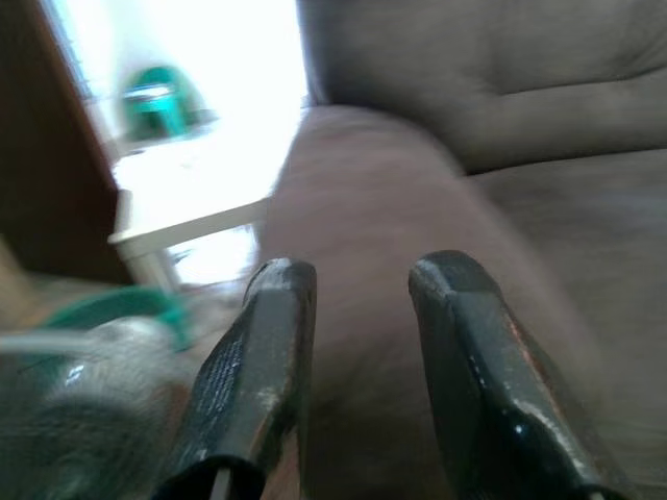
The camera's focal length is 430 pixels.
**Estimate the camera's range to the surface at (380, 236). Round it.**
Approximately 30 centimetres.

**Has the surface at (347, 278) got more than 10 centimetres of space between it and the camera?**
yes

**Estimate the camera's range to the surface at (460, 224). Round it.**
It's about 33 centimetres away.

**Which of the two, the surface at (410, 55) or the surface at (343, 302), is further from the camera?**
My answer is the surface at (410, 55).

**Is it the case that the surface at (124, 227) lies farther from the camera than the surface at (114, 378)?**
yes

